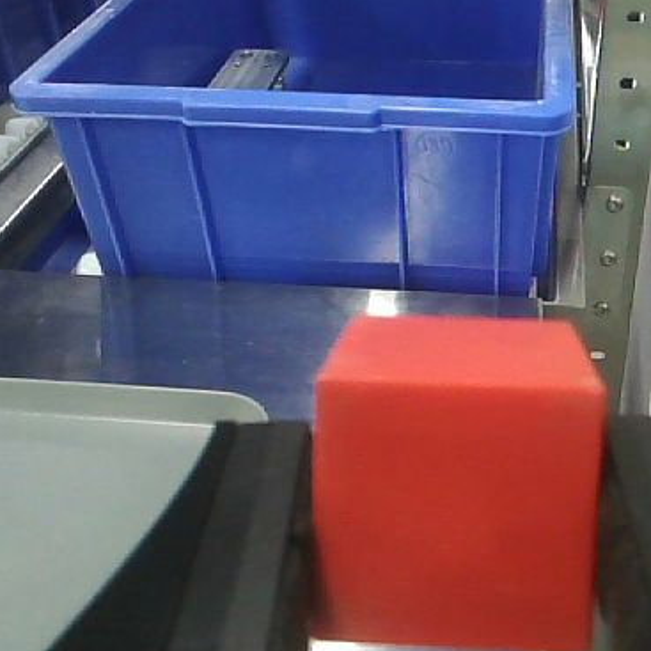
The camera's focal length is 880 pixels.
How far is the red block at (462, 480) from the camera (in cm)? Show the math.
Physical size ≈ 3.2 cm
Edge pixels: (312, 472), (597, 489)
Size in pixels = √((597 - 312)² + (489 - 472)²) = 286 px
Depth = focal length × physical size / size in pixels = 880 × 3.2 / 286 = 9.8 cm
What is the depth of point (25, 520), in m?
0.40
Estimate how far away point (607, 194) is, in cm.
68.0
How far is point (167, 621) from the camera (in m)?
0.08
